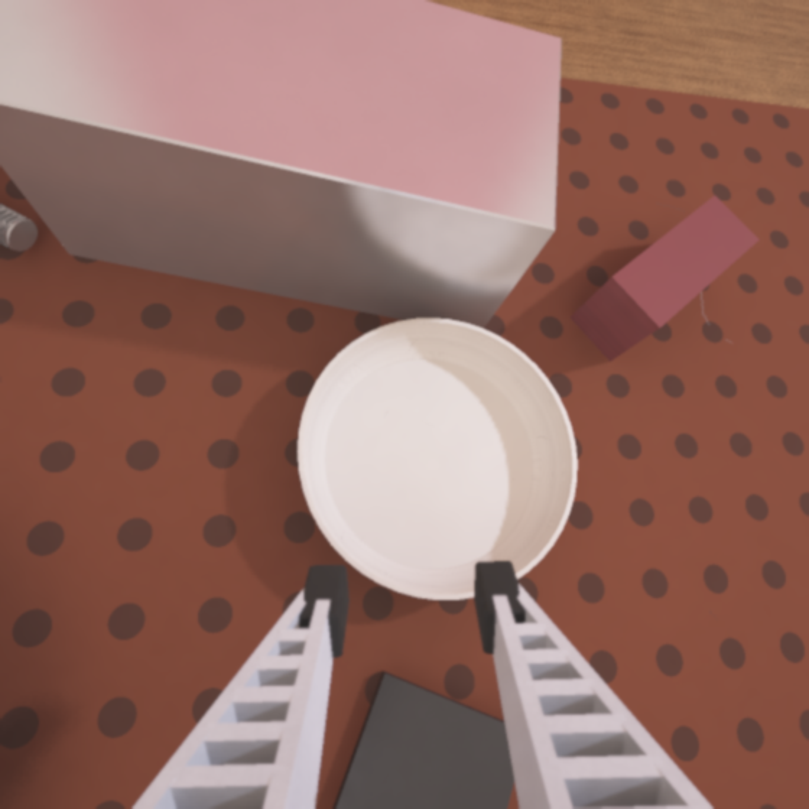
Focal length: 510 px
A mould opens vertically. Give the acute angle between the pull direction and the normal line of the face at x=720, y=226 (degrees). 0
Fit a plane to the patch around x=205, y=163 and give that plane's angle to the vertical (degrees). 0
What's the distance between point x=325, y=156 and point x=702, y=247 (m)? 0.195
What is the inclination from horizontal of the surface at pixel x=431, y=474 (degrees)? 0
